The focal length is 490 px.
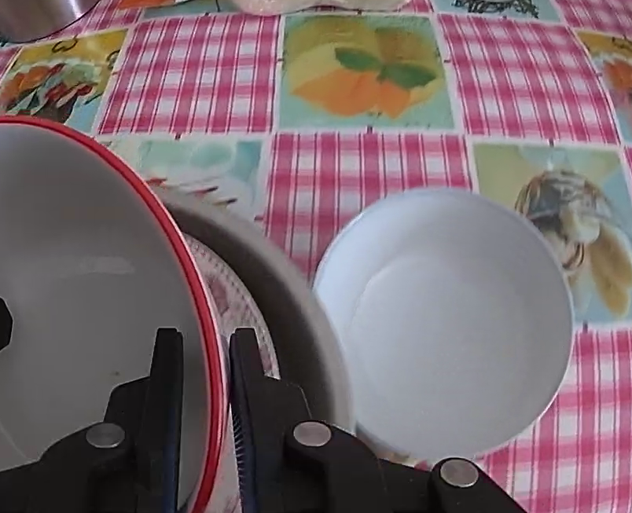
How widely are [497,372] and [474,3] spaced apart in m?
0.297

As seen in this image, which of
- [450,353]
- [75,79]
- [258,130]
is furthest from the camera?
[75,79]

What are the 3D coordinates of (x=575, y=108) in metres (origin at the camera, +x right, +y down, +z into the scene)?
(0.188, -0.096, 0.293)

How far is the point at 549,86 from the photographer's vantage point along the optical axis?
0.983 feet

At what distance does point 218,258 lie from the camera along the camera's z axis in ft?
0.650

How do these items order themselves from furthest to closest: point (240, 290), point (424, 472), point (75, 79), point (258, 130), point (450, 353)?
point (75, 79), point (258, 130), point (450, 353), point (240, 290), point (424, 472)

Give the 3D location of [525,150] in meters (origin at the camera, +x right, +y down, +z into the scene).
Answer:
(0.136, -0.063, 0.282)

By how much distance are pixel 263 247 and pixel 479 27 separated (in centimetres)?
26.3

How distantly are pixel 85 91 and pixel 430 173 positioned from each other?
0.839 ft

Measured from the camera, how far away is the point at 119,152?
0.291m

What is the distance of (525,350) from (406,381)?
5.5 centimetres

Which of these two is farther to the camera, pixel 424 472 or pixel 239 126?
pixel 239 126

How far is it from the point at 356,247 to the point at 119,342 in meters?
0.111

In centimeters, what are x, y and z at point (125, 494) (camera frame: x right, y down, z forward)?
(-2.8, 3.8, 6.5)

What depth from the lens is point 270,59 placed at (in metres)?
0.316

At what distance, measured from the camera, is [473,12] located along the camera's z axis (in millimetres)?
340

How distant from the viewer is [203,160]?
288mm

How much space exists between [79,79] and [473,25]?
314 millimetres

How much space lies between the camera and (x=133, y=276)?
0.130m

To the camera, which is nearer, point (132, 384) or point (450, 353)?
point (132, 384)

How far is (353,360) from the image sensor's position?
0.207 meters

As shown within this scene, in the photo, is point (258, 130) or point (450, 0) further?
point (450, 0)

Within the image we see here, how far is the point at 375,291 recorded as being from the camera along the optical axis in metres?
0.220
